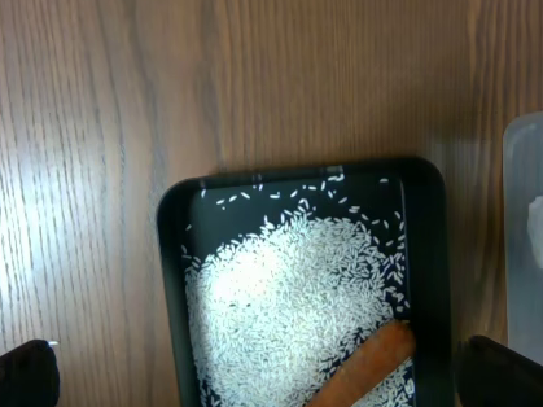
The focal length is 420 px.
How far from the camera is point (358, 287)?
31.8 centimetres

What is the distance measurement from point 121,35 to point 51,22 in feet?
0.149

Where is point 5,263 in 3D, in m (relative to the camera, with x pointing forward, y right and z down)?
(0.281, -0.184, 0.042)

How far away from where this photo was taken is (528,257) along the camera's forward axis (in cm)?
33.3

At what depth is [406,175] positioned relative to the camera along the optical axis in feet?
1.015

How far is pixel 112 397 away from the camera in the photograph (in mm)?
300

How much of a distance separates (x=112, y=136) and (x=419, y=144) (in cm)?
22.1

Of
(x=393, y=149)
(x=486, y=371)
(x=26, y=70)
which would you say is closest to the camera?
(x=486, y=371)

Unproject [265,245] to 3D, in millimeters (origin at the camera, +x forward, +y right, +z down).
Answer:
(305, -5, 31)

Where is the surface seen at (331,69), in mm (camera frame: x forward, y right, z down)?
(303, 42, -95)

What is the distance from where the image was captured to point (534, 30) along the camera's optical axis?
0.323 meters

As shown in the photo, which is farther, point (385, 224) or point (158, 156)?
point (385, 224)

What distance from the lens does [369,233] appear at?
0.316m

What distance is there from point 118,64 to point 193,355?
212mm

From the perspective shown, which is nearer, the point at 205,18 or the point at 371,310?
the point at 205,18

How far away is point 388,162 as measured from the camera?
30.6 cm

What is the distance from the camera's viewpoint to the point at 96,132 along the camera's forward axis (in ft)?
0.926

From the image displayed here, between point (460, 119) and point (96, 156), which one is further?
point (460, 119)

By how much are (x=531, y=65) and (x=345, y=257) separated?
0.202 metres

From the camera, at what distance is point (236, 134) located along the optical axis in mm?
296

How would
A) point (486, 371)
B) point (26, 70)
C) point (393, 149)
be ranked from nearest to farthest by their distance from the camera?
point (486, 371), point (26, 70), point (393, 149)

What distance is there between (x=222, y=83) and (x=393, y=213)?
0.511 feet

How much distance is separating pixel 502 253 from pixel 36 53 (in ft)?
1.210
